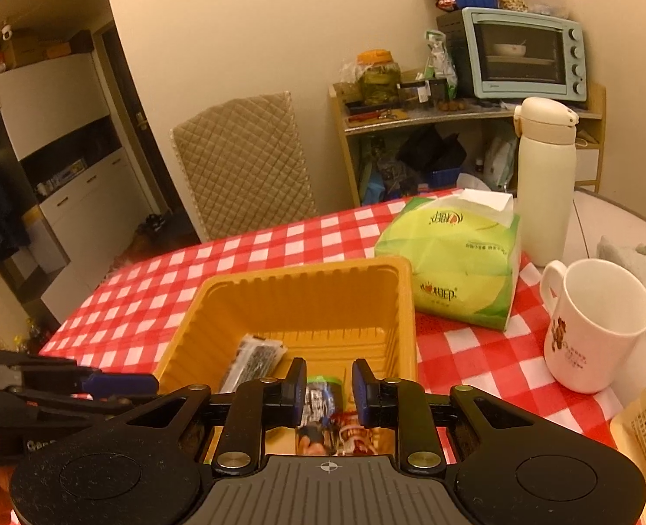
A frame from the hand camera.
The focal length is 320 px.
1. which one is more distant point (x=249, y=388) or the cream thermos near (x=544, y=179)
The cream thermos near (x=544, y=179) is further away.
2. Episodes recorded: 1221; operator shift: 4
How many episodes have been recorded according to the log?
The log states that 1221 episodes have been recorded.
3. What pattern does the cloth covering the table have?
Red and white checks
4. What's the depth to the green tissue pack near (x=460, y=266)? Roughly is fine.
It's about 26cm away.
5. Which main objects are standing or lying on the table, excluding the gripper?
A yellow tray holding packets, a green tissue pack, a thermos and a mug
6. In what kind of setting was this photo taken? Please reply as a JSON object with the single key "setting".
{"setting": "indoor room in a home"}
